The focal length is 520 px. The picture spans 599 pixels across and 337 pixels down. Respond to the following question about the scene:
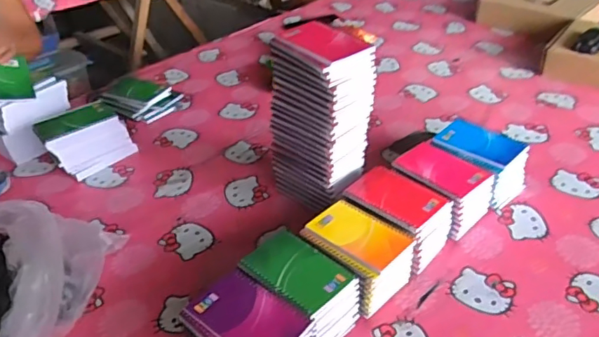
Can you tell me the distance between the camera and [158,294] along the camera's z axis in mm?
766

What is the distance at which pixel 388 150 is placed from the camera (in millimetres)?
1031

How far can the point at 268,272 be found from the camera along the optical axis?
66.7 cm

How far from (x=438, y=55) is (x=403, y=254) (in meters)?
0.825

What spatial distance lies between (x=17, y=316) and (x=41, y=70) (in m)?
2.108

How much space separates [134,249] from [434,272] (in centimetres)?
46.8

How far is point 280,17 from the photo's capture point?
1725mm

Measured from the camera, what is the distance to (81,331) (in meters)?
0.713

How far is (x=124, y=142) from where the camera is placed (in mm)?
1026

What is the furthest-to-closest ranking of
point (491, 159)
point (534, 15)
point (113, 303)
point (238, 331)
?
1. point (534, 15)
2. point (491, 159)
3. point (113, 303)
4. point (238, 331)

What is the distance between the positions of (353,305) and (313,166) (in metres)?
0.243

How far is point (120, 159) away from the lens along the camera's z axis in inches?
40.49

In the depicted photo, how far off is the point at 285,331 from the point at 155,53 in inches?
95.23

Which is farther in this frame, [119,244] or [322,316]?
[119,244]

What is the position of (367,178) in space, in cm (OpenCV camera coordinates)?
(10.8, 1.6, 83.6)

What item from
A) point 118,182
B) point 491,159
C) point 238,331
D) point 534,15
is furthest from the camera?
point 534,15

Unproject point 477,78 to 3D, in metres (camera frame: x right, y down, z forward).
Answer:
(0.431, -0.217, 1.266)

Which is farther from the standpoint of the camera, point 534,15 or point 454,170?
point 534,15

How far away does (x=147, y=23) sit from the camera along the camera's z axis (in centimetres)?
268.7

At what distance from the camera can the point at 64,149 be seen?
37.97 inches

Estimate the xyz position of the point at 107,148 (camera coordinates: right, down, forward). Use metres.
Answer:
(-0.370, -0.039, 1.007)

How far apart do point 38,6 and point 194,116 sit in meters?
1.358

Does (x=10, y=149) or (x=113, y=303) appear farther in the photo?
(x=10, y=149)
